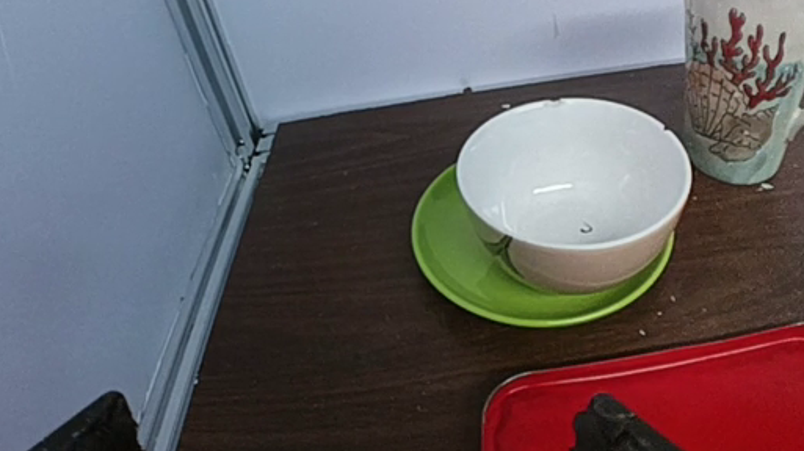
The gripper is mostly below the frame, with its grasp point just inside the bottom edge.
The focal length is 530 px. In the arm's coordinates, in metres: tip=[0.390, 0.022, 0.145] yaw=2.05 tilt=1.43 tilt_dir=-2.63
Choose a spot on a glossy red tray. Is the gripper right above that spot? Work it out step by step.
Glossy red tray: pixel (749, 401)
Going straight down, the gripper lands: below the image
Offset right in the image ≈ 0.152 m
Offset up in the image ≈ 0.038 m
Image right, in the arm's axes = (cos(yaw), sin(yaw)) = (cos(2.05), sin(2.05)) = (-0.461, 0.887)
Image up, in the arm's axes = (-sin(yaw), cos(yaw)) = (-0.887, -0.461)
Move = offset right × image right + offset up × image up = 0.152 × (-0.461, 0.887) + 0.038 × (-0.887, -0.461) = (-0.104, 0.117) m
New position = tip + move = (0.390, 0.022) + (-0.104, 0.117) = (0.286, 0.139) m
Length of the move = √((-0.104)² + 0.117²) = 0.157 m
Lined up (within 0.02 m)? 0.157 ≥ 0.02, so no
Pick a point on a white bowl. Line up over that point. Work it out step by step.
White bowl: pixel (575, 185)
Going straight down, the gripper lands: below the image
Offset right in the image ≈ 0.107 m
Offset up in the image ≈ 0.184 m
Image right, in the arm's axes = (cos(yaw), sin(yaw)) = (cos(2.05), sin(2.05)) = (-0.461, 0.887)
Image up, in the arm's axes = (-sin(yaw), cos(yaw)) = (-0.887, -0.461)
Move = offset right × image right + offset up × image up = 0.107 × (-0.461, 0.887) + 0.184 × (-0.887, -0.461) = (-0.213, 0.010) m
New position = tip + move = (0.390, 0.022) + (-0.213, 0.010) = (0.177, 0.032) m
Length of the move = √((-0.213)² + 0.010²) = 0.213 m
Lined up already (within 0.02 m)? 0.213 ≥ 0.02, so no
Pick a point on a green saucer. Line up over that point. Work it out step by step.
Green saucer: pixel (474, 279)
Going straight down, the gripper lands: below the image
Offset right in the image ≈ 0.036 m
Offset up in the image ≈ 0.143 m
Image right, in the arm's axes = (cos(yaw), sin(yaw)) = (cos(2.05), sin(2.05)) = (-0.461, 0.887)
Image up, in the arm's axes = (-sin(yaw), cos(yaw)) = (-0.887, -0.461)
Move = offset right × image right + offset up × image up = 0.036 × (-0.461, 0.887) + 0.143 × (-0.887, -0.461) = (-0.143, -0.034) m
New position = tip + move = (0.390, 0.022) + (-0.143, -0.034) = (0.247, -0.012) m
Length of the move = √((-0.143)² + (-0.034)²) = 0.147 m
Lined up already (within 0.02 m)? 0.147 ≥ 0.02, so no
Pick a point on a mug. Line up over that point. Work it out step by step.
Mug: pixel (756, 8)
Going straight down, the gripper lands: below the image
Offset right in the image ≈ 0.214 m
Offset up in the image ≈ 0.172 m
Image right, in the arm's axes = (cos(yaw), sin(yaw)) = (cos(2.05), sin(2.05)) = (-0.461, 0.887)
Image up, in the arm's axes = (-sin(yaw), cos(yaw)) = (-0.887, -0.461)
Move = offset right × image right + offset up × image up = 0.214 × (-0.461, 0.887) + 0.172 × (-0.887, -0.461) = (-0.251, 0.111) m
New position = tip + move = (0.390, 0.022) + (-0.251, 0.111) = (0.139, 0.133) m
Length of the move = √((-0.251)² + 0.111²) = 0.274 m
Lined up already (within 0.02 m)? 0.274 ≥ 0.02, so no
